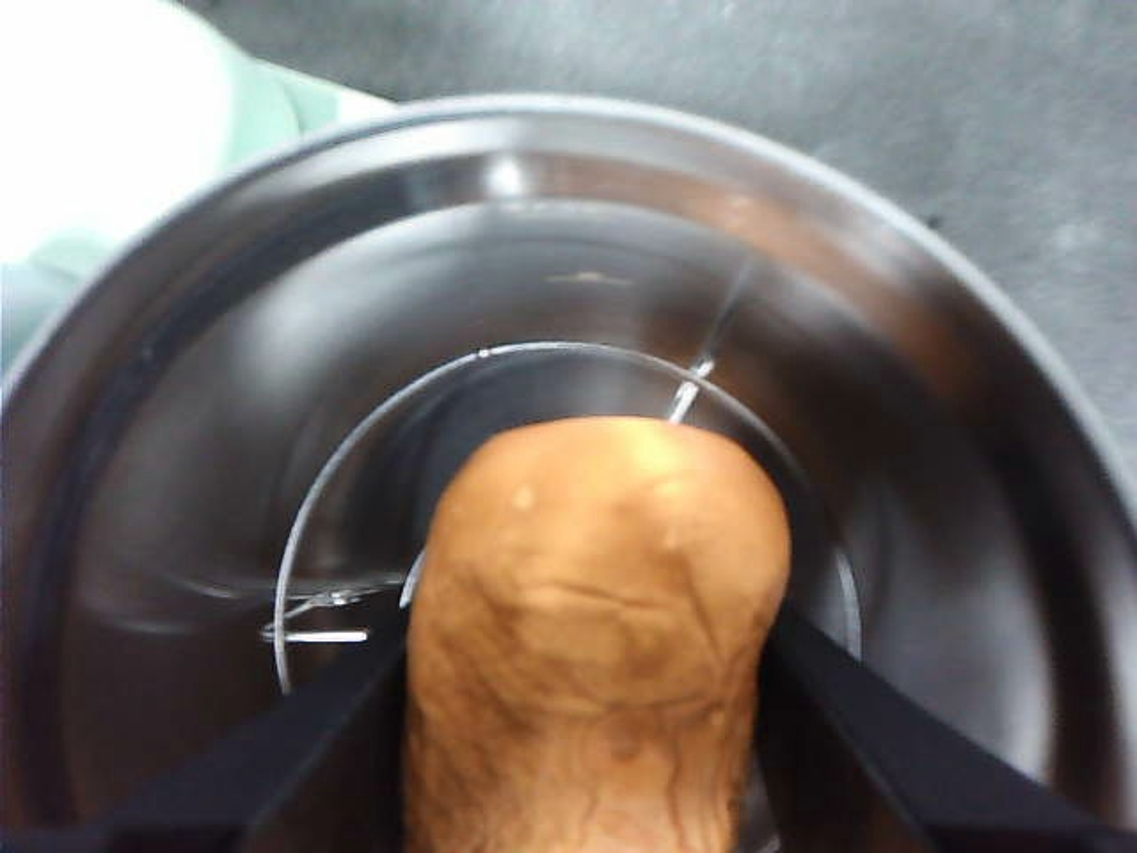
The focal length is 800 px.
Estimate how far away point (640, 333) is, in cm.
13.8
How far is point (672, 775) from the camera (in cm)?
8.9
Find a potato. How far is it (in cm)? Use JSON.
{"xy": [596, 660], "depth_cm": 8.8}
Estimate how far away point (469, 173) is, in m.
0.12
